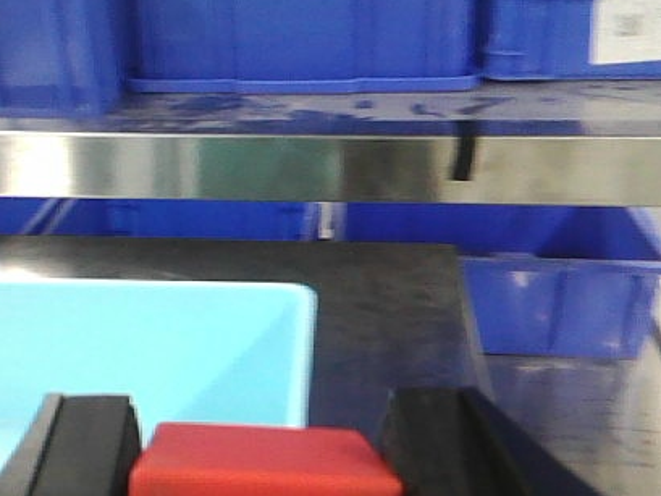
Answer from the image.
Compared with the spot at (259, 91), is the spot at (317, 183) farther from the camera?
No
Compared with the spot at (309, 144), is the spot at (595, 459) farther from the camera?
Yes
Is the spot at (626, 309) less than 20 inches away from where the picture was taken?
No
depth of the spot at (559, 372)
About 48.4 inches.
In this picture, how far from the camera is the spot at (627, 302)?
It's roughly 47.5 inches from the lens.
